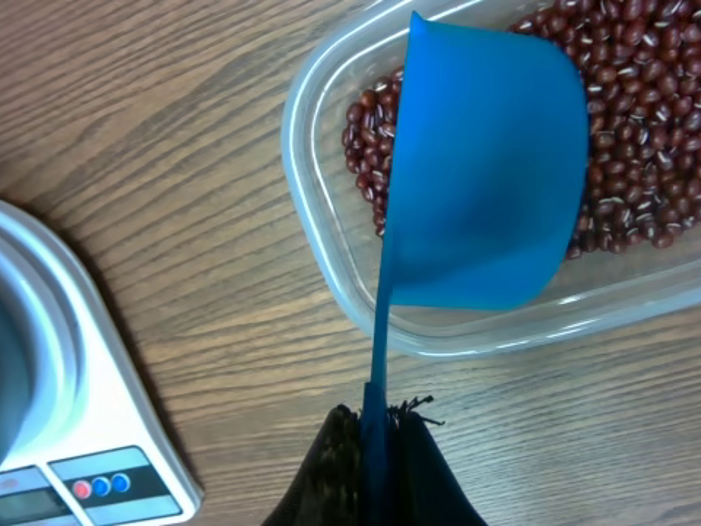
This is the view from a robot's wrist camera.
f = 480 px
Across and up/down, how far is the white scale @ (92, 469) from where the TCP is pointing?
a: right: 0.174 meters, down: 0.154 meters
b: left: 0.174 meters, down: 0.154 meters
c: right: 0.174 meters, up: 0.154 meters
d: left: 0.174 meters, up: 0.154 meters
b: left: 0.174 meters, down: 0.154 meters
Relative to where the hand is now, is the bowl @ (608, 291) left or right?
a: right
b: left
a: right
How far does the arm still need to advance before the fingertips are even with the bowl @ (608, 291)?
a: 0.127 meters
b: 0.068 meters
b: 0.068 meters
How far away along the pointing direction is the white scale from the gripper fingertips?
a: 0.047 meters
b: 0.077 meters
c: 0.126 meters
c: 0.126 meters
